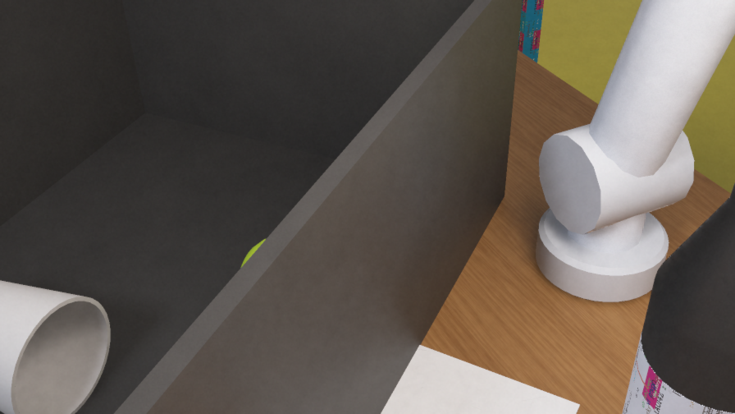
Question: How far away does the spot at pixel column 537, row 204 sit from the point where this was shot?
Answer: 76.3cm

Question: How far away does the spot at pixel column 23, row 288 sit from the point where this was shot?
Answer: 56.5cm

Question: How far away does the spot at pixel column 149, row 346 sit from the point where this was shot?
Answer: 63.2cm

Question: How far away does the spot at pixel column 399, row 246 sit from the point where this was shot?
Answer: 52.8cm

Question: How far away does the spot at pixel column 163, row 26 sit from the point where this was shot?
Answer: 82.2cm

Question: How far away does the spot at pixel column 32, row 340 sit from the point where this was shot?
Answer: 61.2cm

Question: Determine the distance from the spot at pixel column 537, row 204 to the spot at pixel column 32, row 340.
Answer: 43.0cm

